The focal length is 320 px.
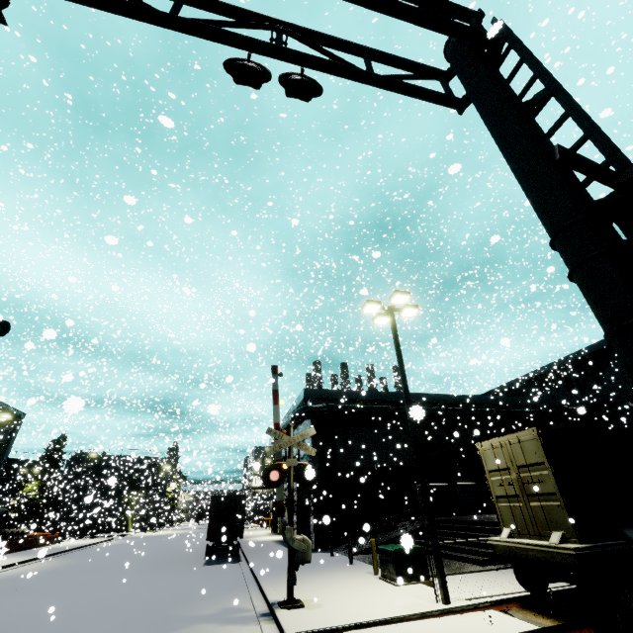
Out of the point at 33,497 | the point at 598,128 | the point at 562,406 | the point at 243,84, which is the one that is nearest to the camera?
the point at 598,128

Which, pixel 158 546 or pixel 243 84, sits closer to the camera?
pixel 243 84

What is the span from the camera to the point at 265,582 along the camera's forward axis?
12.4 metres

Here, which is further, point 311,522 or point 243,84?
point 311,522

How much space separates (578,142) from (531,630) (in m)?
8.96

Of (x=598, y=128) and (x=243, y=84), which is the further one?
(x=243, y=84)

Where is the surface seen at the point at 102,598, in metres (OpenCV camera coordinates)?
(-8.41, 11.10, 12.44)

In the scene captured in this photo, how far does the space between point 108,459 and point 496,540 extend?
222 feet

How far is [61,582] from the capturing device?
16.1 metres

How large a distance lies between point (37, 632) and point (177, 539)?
35.6 metres

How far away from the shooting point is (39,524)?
52250mm

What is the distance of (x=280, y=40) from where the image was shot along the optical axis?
4418 millimetres

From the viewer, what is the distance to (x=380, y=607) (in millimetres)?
8820

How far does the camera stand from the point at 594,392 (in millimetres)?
33062

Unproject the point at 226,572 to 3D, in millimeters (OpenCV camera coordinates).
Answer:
(-4749, 13417, 16609)

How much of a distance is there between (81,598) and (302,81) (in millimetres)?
19042

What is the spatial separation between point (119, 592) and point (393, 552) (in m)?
11.6

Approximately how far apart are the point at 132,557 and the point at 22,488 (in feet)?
168

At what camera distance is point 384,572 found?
11992 millimetres

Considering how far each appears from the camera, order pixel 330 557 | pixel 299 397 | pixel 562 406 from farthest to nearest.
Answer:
pixel 562 406, pixel 299 397, pixel 330 557

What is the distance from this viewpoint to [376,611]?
8.52 m

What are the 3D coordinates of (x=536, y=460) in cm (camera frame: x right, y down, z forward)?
(604, 395, 869)

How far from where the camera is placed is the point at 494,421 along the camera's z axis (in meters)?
29.0
